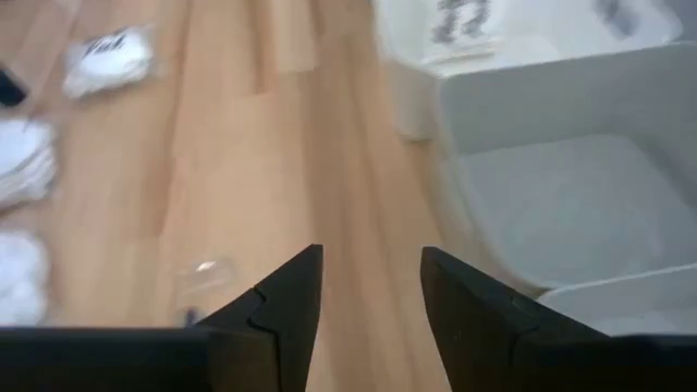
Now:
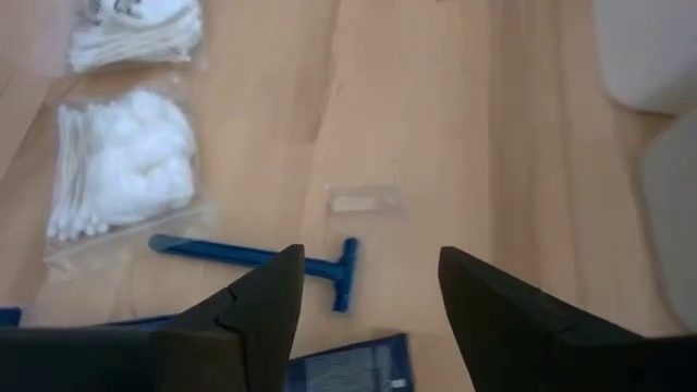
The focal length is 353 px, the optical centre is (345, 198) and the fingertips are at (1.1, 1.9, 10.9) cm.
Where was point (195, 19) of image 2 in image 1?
[45, 160]
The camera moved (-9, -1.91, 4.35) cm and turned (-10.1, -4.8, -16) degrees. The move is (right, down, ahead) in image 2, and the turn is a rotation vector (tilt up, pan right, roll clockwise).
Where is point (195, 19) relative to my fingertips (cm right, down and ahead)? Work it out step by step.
Match in image 1: (45, 160)
Lens distortion: small
Without the rotation = (45, 160) rotated by (10.1, 4.8, 16) degrees = (108, 23)
Shift in x = 108 - 195 = -87 px
Pixels from centre = 108 - 345 = -237 px
Depth = (focal length * move right - pixels from centre * move ahead) / shift = (353 * (-9) - (-237) * 4.35) / (-87) = (-3177 - (-1030.95)) / (-87) = -2146.05 / (-87) = 24.7 cm
Right of the camera: about -10.6 cm
Down from the camera: about -12.7 cm
Offset = (right, down, depth) - fingertips = (-10.6, -12.7, 24.7) - (1.1, 1.9, 10.9) = (-11.7, -14.6, 13.8) cm
Is that point where the fingertips would close? no
